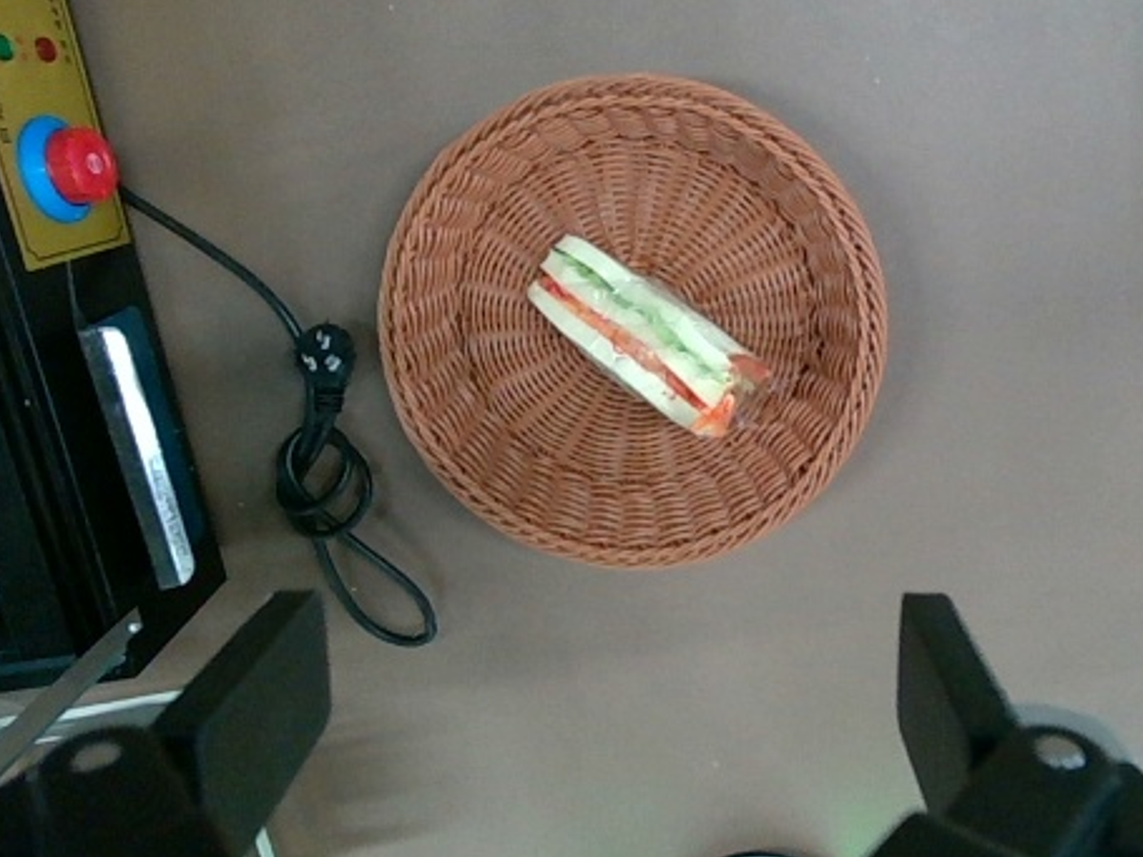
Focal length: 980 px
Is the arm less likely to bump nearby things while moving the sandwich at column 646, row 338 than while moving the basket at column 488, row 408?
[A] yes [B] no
[A]
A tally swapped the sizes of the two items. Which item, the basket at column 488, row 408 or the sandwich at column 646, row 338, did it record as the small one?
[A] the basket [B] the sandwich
[A]
